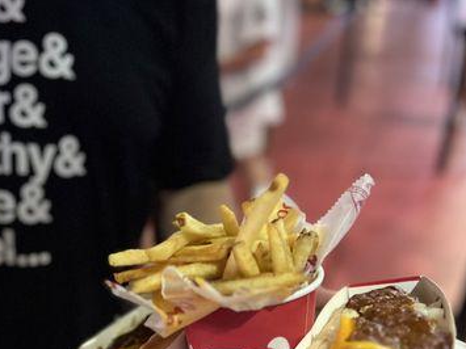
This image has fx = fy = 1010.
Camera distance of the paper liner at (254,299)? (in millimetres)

605

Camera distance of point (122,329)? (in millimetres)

743

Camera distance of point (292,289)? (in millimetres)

616

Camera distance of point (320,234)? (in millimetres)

655

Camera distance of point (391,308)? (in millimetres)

642

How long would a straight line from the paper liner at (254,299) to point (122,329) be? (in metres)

0.161

